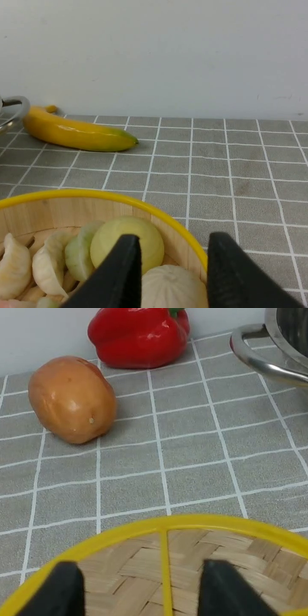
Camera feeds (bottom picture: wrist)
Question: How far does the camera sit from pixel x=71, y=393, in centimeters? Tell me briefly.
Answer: Pixel x=71, y=393 lies at roughly 39.3 centimeters from the camera.

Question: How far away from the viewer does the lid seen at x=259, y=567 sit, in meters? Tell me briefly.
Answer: Seen from the camera, the lid seen at x=259, y=567 lies at a depth of 0.289 meters.

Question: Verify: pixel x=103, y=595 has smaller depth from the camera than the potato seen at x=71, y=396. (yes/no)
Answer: Yes

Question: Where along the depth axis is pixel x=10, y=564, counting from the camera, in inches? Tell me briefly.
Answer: The range from the camera to pixel x=10, y=564 is 12.9 inches.

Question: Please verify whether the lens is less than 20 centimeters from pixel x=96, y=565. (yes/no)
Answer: No

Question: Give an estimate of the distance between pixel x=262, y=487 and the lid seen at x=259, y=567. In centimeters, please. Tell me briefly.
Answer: Pixel x=262, y=487 and the lid seen at x=259, y=567 sit about 7.5 centimeters from each other.

